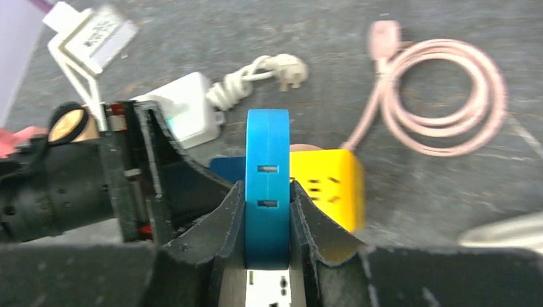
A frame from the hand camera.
(1) Could you figure out which of the point at (481, 133) and the point at (245, 261) is farther away?
Solution: point at (481, 133)
(2) The point at (105, 97) is how far from the camera (cm)? A rough figure will do.
Solution: 47
(3) Measure the straight-line distance from the point at (447, 78) to the point at (481, 133). Measure in cm. A rough figure will do.
Solution: 6
(4) What's the distance to the point at (447, 78) from the camera position (cm)? A rough figure will do.
Solution: 30
(5) Estimate the camera's range to the point at (86, 92). Measure in cm. A rough figure will do.
Solution: 19
